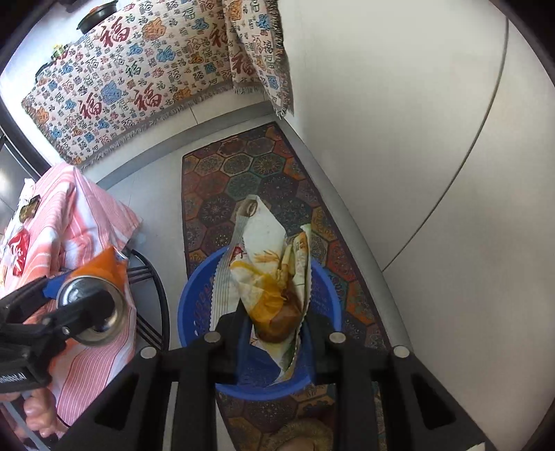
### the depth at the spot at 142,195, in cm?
81.6

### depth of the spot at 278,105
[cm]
61.8

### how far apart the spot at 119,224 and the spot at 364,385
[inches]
26.9

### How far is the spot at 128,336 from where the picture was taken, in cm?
34.4

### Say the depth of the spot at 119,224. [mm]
511

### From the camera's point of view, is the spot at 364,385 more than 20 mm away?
Yes.

